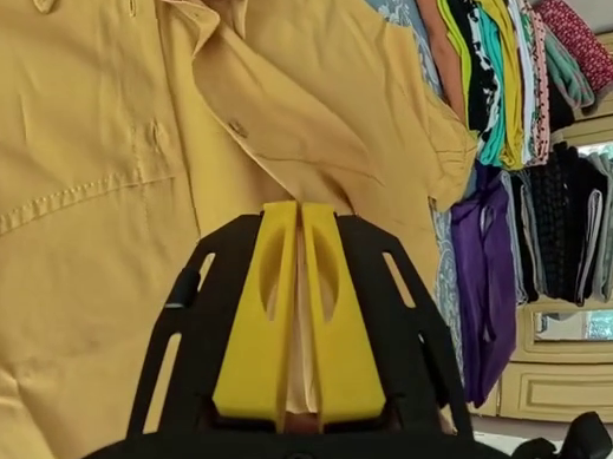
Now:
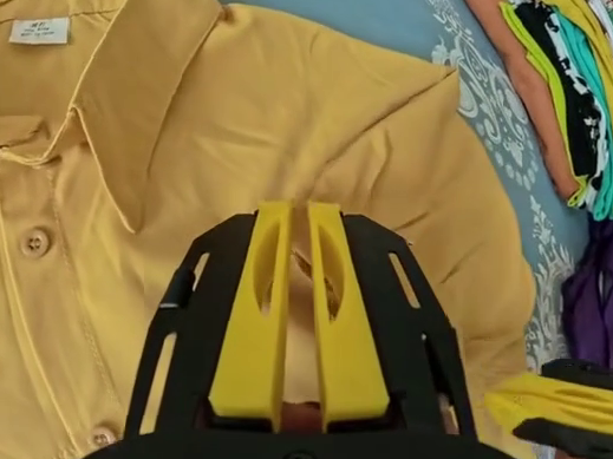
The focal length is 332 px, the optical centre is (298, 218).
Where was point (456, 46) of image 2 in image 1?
[396, 12]
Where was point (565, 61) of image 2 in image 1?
[477, 44]
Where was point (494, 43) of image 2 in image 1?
[424, 19]
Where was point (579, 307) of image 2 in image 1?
[463, 225]
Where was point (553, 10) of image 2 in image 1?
[477, 5]
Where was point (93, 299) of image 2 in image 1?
[161, 57]
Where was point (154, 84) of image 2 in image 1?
out of view
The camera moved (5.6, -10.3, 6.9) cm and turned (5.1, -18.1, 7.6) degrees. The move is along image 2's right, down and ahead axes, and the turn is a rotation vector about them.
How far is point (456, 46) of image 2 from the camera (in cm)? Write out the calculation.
In image 1: (396, 12)
Lens distortion: too large to triangulate
Depth ~ 34.2 cm
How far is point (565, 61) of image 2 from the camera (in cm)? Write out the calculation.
In image 1: (477, 44)
Lens distortion: too large to triangulate
Depth ~ 32.8 cm
